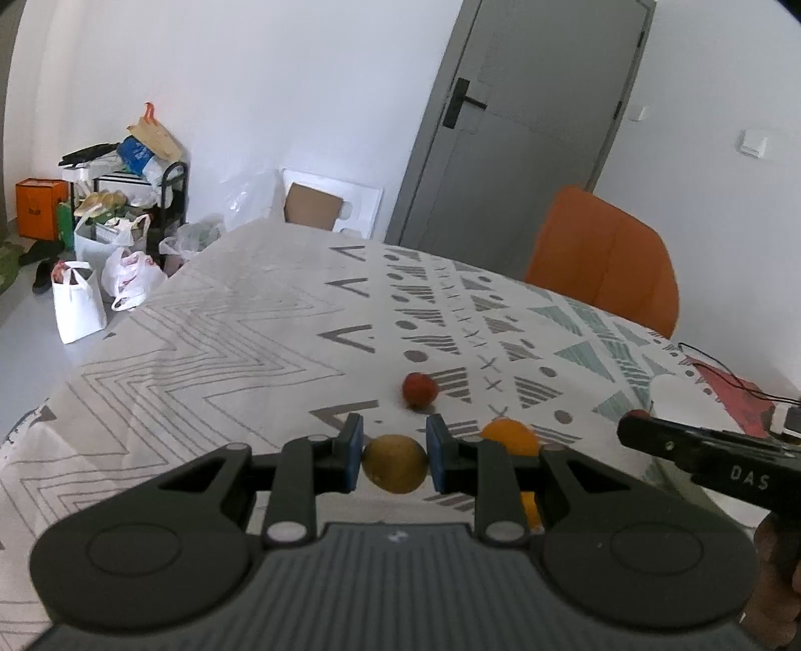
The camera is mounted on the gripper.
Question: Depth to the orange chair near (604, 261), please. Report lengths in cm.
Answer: 75.3

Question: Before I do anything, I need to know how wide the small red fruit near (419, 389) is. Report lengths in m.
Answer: 0.024

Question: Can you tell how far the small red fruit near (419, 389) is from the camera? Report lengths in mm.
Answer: 236

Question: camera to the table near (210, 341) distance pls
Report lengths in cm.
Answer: 23.1

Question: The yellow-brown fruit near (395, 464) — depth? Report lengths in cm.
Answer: 12.5

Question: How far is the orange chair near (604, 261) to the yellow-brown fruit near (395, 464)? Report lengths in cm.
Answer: 81.7

